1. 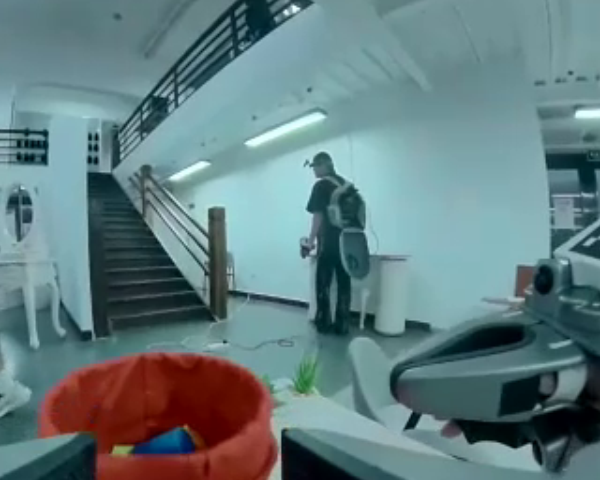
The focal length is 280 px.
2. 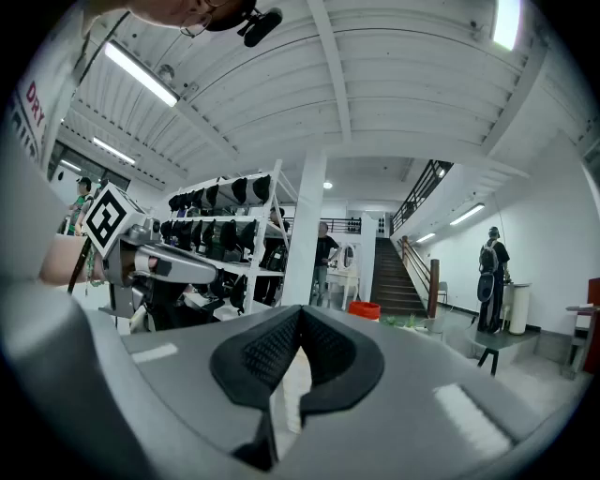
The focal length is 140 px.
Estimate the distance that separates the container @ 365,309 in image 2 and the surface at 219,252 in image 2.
1.36 meters.

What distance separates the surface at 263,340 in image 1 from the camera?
2.39 meters.

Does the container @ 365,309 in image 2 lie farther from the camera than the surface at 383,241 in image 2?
No.

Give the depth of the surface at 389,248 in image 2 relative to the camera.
5.15 meters.

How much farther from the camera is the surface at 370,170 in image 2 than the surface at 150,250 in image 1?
2.35 meters.

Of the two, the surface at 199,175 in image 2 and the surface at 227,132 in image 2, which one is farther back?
The surface at 199,175 in image 2.

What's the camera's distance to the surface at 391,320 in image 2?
0.74 meters.

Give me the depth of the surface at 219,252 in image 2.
1.30 meters.

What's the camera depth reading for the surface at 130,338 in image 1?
2.04 meters.

